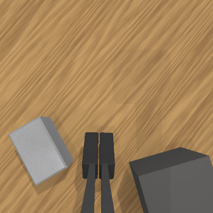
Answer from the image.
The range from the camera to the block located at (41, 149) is 11.4 cm.
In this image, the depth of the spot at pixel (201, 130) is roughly 14.3 cm.
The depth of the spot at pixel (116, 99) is 14.4 cm.
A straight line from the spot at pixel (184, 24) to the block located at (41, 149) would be 13.2 cm long.
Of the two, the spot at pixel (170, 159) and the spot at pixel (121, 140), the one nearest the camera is the spot at pixel (170, 159).
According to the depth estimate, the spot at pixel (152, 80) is 14.5 cm from the camera.
